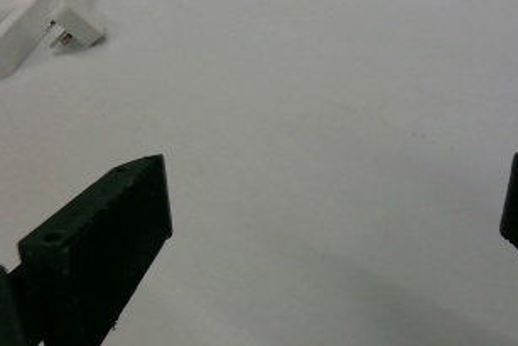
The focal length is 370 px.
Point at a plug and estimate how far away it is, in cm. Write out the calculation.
Location: (73, 17)
Edges: (77, 0), (77, 41)
Span in the image = 41 − 0 = 41 px
Physical span ≈ 3.2 cm
Depth = focal length × physical span / span in the image = 370 × 3.2 / 41 = 28.9 cm
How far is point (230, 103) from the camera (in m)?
0.23
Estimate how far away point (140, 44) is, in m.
0.28
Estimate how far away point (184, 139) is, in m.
0.21
